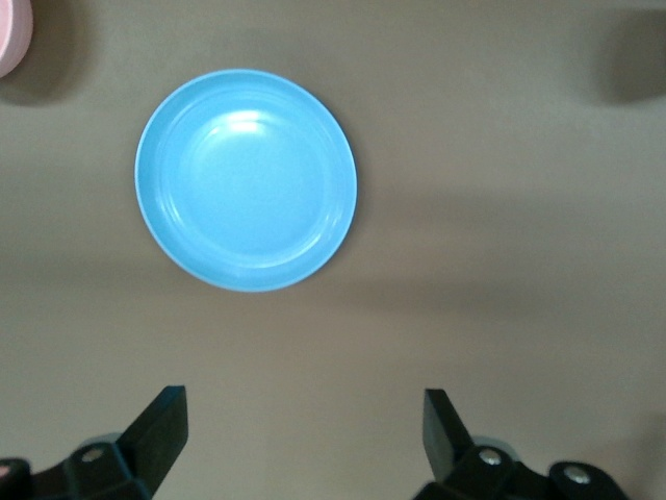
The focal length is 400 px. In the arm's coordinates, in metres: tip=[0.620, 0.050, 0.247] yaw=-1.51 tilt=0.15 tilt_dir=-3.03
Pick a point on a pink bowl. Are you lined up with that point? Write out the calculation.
Pink bowl: at (22, 21)
Where the gripper would land: (319, 250)
Error right in the picture ≈ -0.224 m
Error up in the picture ≈ 0.192 m
Picture right, in the arm's axes = (cos(yaw), sin(yaw)) = (cos(-1.51), sin(-1.51)) = (0.061, -0.998)
Picture up, in the arm's axes = (-sin(yaw), cos(yaw)) = (0.998, 0.061)
Move = error right × picture right + error up × picture up = -0.224 × (0.061, -0.998) + 0.192 × (0.998, 0.061) = (0.178, 0.235) m
New position = tip + move = (0.620, 0.050) + (0.178, 0.235) = (0.798, 0.285) m
Distance to move = √(0.178² + 0.235²) = 0.295 m
Lined up (within 0.02 m)? 0.295 ≥ 0.02, so no
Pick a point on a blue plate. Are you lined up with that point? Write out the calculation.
Blue plate: at (246, 172)
Where the gripper would land: (319, 250)
Error right in the picture ≈ -0.068 m
Error up in the picture ≈ 0.074 m
Picture right, in the arm's axes = (cos(yaw), sin(yaw)) = (cos(-1.51), sin(-1.51)) = (0.061, -0.998)
Picture up, in the arm's axes = (-sin(yaw), cos(yaw)) = (0.998, 0.061)
Move = error right × picture right + error up × picture up = -0.068 × (0.061, -0.998) + 0.074 × (0.998, 0.061) = (0.070, 0.072) m
New position = tip + move = (0.620, 0.050) + (0.070, 0.072) = (0.690, 0.122) m
Distance to move = √(0.070² + 0.072²) = 0.100 m
Lined up (within 0.02 m)? 0.100 ≥ 0.02, so no
